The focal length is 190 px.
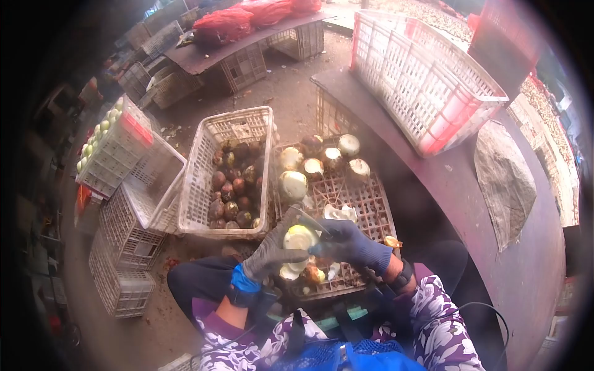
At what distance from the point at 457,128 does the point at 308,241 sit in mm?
434

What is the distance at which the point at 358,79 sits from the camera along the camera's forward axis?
52.9 centimetres

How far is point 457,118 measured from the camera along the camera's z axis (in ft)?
0.930

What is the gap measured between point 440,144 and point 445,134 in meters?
0.047

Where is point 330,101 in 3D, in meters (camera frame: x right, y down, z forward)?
(0.087, -0.354, 0.583)

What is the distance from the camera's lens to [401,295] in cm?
27.4

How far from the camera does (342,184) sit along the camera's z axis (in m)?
0.532

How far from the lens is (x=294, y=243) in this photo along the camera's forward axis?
1.038 feet

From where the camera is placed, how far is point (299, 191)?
1.573ft

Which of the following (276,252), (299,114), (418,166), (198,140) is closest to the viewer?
(276,252)

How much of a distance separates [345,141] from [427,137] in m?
0.235

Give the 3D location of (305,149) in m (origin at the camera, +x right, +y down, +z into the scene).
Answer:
(0.000, -0.149, 0.511)

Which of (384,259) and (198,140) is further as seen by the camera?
(198,140)

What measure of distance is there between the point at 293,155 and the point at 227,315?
41.2 centimetres

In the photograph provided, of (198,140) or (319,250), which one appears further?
(198,140)

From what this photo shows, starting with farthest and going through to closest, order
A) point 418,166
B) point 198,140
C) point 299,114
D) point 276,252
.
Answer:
point 299,114, point 198,140, point 418,166, point 276,252

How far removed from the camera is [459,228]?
14.83 inches

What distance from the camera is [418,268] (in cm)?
28.2

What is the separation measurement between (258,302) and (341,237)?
18.9 cm

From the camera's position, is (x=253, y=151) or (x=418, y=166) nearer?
(x=418, y=166)

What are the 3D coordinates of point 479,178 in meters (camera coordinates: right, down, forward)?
(0.516, -0.075, 0.379)

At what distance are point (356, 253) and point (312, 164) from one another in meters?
0.279

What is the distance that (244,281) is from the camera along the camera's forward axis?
0.285m
